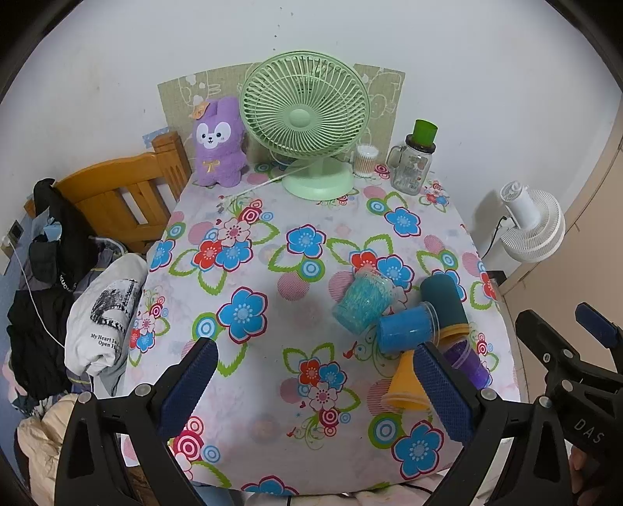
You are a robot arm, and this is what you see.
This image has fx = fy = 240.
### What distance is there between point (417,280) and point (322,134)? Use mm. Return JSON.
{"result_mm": 310}

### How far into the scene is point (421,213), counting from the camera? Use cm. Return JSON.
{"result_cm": 51.6}

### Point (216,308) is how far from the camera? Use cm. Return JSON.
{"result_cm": 37.7}

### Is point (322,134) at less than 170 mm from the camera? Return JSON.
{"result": false}

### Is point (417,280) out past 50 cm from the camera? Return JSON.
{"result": false}

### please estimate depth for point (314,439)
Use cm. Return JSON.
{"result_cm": 27.2}

